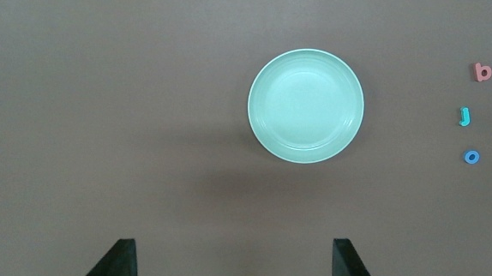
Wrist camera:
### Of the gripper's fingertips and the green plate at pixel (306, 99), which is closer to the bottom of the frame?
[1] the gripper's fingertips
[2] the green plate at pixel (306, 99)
1

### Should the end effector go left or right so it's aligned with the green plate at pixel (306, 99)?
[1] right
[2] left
1

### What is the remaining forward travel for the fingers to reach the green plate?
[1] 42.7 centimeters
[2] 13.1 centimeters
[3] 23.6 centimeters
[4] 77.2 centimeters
1

